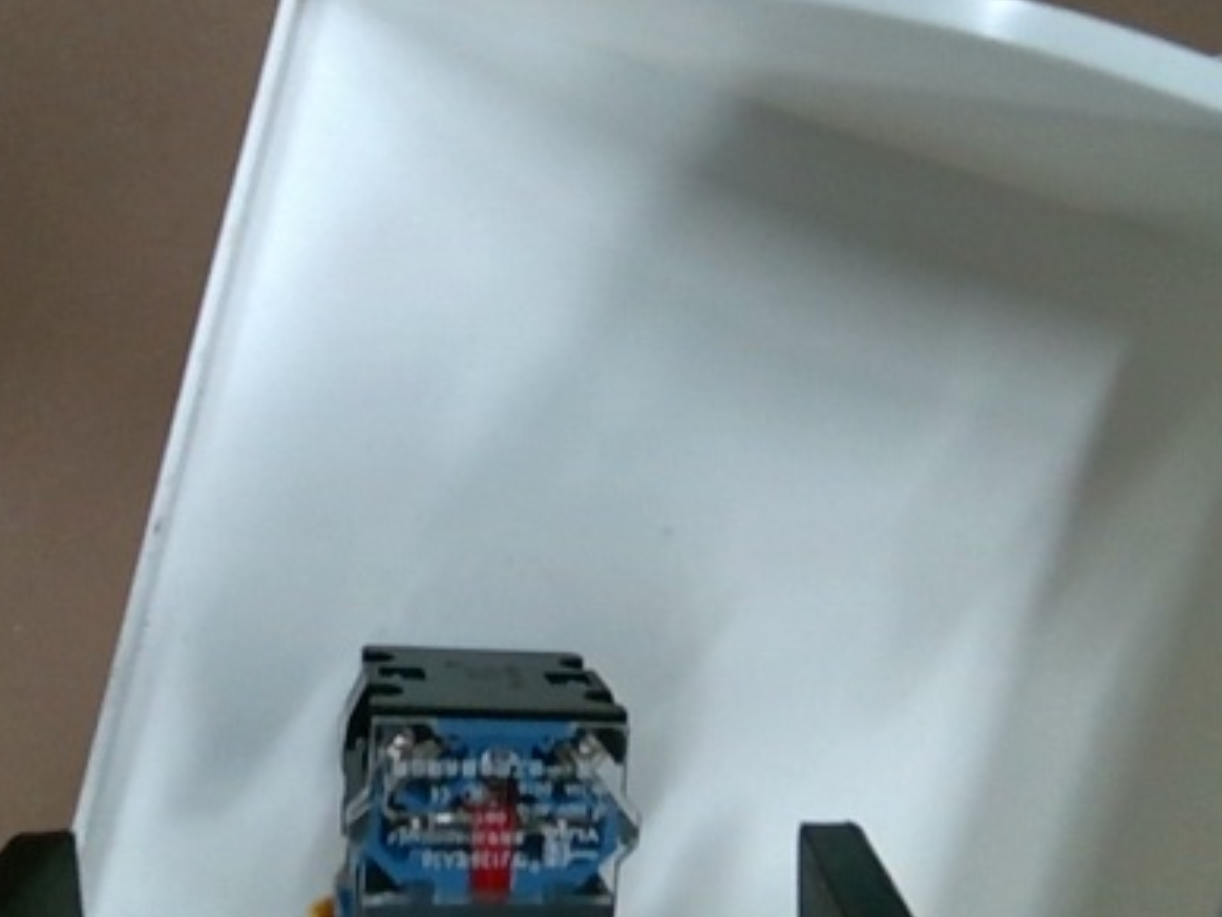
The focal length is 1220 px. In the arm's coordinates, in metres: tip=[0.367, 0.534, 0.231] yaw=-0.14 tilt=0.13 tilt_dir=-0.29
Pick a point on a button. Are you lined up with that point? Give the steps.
Button: at (486, 855)
Where the gripper would land: (440, 849)
Offset right in the picture ≈ 0.006 m
Offset up in the picture ≈ 0.003 m
Picture right, in the arm's axes = (cos(yaw), sin(yaw)) = (cos(-0.14), sin(-0.14)) = (0.990, -0.140)
Picture up, in the arm's axes = (-sin(yaw), cos(yaw)) = (0.140, 0.990)
Move = offset right × picture right + offset up × picture up = 0.006 × (0.990, -0.140) + 0.003 × (0.140, 0.990) = (0.006, 0.002) m
Goal = tip + move = (0.367, 0.534) + (0.006, 0.002) = (0.373, 0.536) m
Distance to move = √(0.006² + 0.002²) = 0.006 m
Lined up (within 0.02 m)? 0.006 < 0.02, so yes
